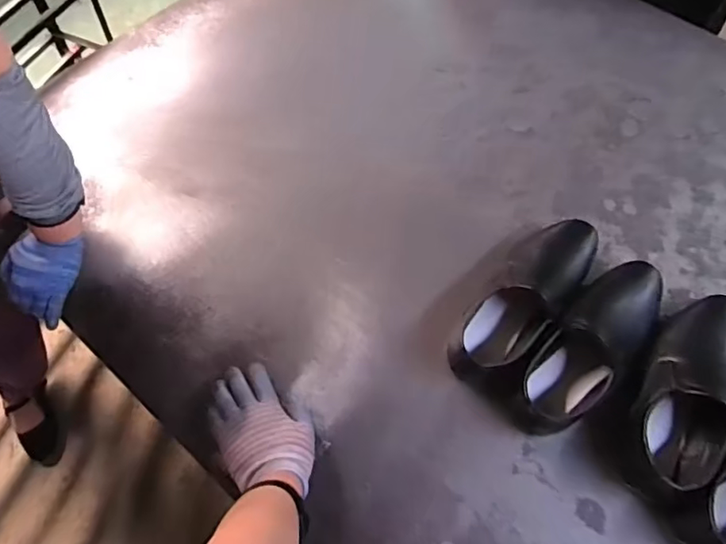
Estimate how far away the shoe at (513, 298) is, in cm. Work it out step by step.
Opposite edges: (582, 220), (465, 377)
Real span across the line of sight ~ 26.5 cm
Span in the image = sqrt((582 - 465)**2 + (377 - 220)**2) = 196 px
Focal length ~ 530 px
Distance = focal length * real span / span in the image = 530 * 26.5 / 196 = 71.7 cm
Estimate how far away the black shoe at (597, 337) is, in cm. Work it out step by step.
Opposite edges: (652, 265), (532, 431)
Real span across the line of sight ~ 26.4 cm
Span in the image = sqrt((652 - 532)**2 + (431 - 265)**2) = 205 px
Distance = focal length * real span / span in the image = 530 * 26.4 / 205 = 68.3 cm
